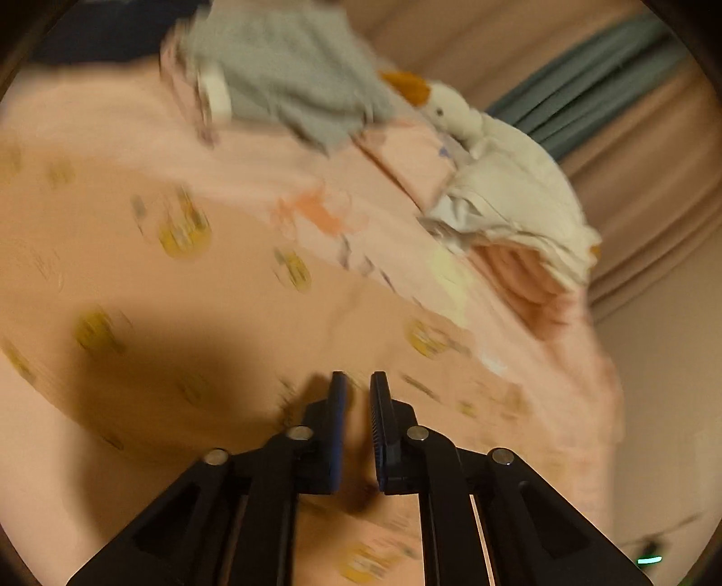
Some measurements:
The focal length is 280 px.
<question>Which has the larger depth value, the spot at pixel (566,437) or the spot at pixel (498,395)?</question>
<answer>The spot at pixel (566,437)</answer>
<question>Now find how far the spot at pixel (566,437) is from the spot at pixel (498,395). I need it in m. Round it.</question>
<answer>0.25 meters</answer>
<question>Please tell me whether the spot at pixel (212,351) or the spot at pixel (392,313) is farther from the camera.</question>
<answer>The spot at pixel (392,313)</answer>
